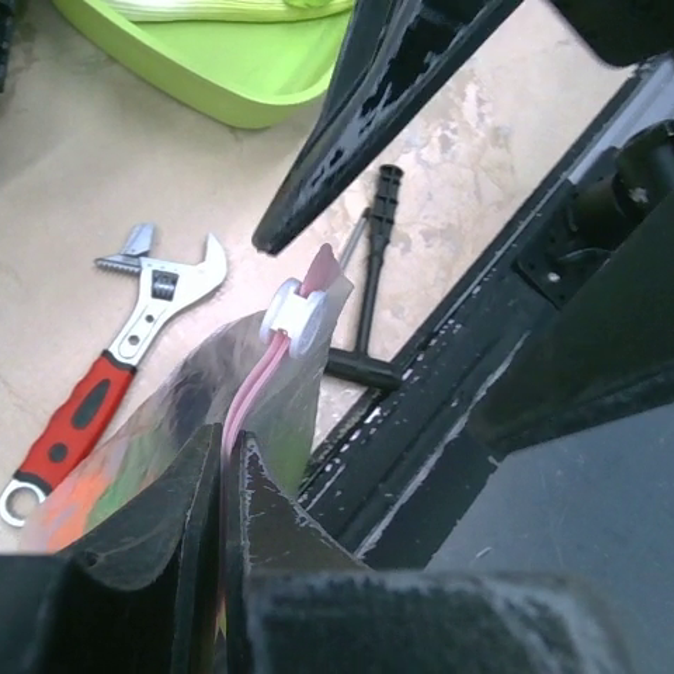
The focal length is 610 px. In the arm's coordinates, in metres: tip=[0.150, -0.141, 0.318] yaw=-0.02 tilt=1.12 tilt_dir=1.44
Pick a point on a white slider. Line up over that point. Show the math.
White slider: at (295, 311)
Where the gripper would land: (152, 484)
Gap right in the image ≈ 0.009 m
Gap up in the image ≈ 0.024 m
Image right, in the arm's axes = (cos(yaw), sin(yaw)) = (cos(-0.02), sin(-0.02)) = (1.000, -0.020)
Image up, in the arm's axes = (-sin(yaw), cos(yaw)) = (0.020, 1.000)
Move = gap right * image right + gap up * image up = 0.009 * (1.000, -0.020) + 0.024 * (0.020, 1.000) = (0.009, 0.024) m
New position = tip + move = (0.150, -0.141) + (0.009, 0.024) = (0.159, -0.117) m
Length of the move = sqrt(0.009^2 + 0.024^2) = 0.026 m
Lined up already (within 0.02 m)? 0.026 >= 0.02, so no
